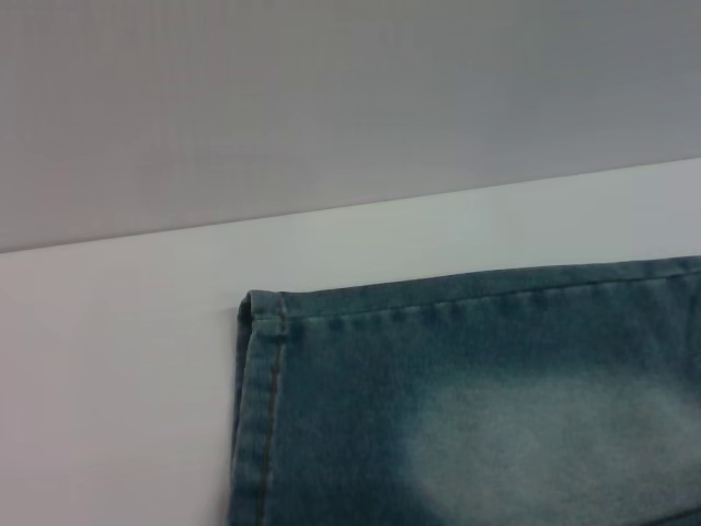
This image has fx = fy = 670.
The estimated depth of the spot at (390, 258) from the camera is 428 millimetres.
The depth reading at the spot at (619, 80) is 401 millimetres.
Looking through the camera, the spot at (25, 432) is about 337 millimetres away.
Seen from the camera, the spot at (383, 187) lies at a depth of 432 millimetres.
